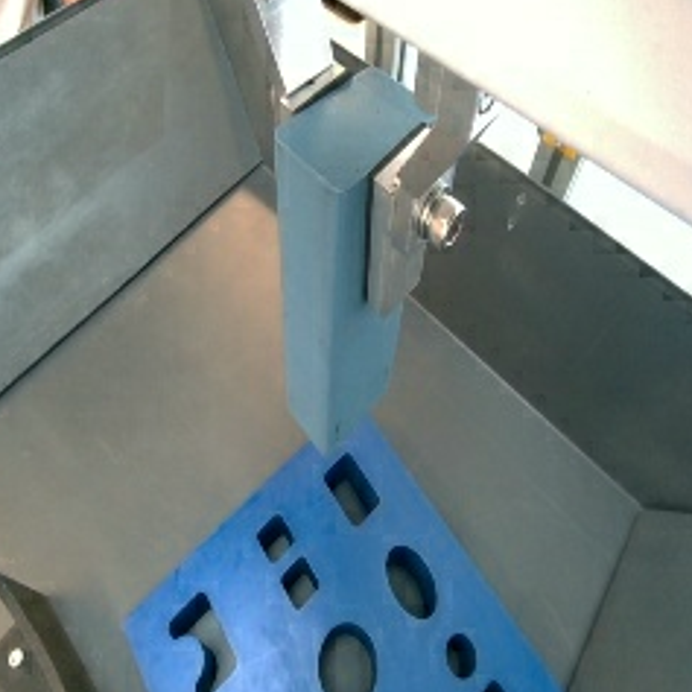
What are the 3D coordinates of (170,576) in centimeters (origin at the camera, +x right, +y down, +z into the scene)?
(-13.5, 13.4, 34.4)

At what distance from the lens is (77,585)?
0.38 meters

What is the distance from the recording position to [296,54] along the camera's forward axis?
0.12 meters

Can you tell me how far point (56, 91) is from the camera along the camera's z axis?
17.90 inches

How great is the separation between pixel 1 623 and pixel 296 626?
0.838 feet

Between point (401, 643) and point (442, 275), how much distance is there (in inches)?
10.87

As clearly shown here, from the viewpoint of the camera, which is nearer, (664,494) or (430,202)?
(430,202)

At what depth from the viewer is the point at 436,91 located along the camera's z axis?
0.326 feet

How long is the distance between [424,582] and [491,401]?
0.17 metres

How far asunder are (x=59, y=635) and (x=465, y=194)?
452mm

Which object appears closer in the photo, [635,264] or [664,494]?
[635,264]

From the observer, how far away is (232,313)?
50.5cm

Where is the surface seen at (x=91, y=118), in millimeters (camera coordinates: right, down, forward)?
(-274, -184, 476)

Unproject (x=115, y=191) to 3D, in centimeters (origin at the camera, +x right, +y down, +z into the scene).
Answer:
(-25.9, -13.0, 49.7)

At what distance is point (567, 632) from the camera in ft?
1.28

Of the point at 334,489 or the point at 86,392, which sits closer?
the point at 334,489

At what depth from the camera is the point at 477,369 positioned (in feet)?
1.61

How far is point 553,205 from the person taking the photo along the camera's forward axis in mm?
387

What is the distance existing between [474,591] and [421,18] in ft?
1.12

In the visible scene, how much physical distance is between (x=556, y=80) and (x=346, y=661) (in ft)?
1.23

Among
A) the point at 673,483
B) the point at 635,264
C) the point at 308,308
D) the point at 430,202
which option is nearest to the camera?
the point at 430,202

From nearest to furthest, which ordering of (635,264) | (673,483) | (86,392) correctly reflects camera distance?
(635,264) → (673,483) → (86,392)

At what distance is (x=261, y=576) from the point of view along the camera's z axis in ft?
1.14
